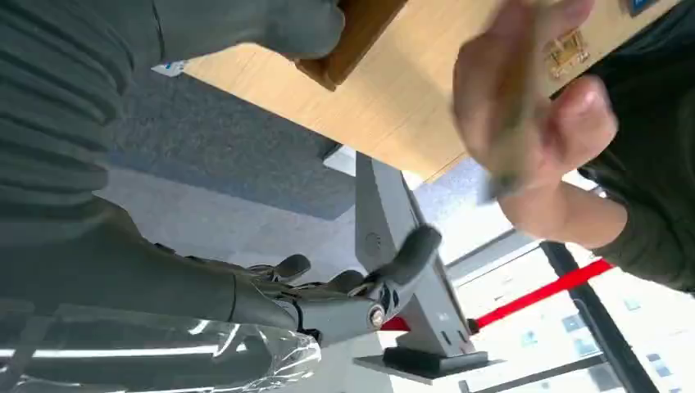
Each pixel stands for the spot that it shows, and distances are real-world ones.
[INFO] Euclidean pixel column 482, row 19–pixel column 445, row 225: 2.27 meters
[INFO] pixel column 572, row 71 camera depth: 0.53 meters
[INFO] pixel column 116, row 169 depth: 1.47 meters
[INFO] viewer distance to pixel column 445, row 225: 2.58 meters
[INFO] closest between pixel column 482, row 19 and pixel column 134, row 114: pixel column 482, row 19
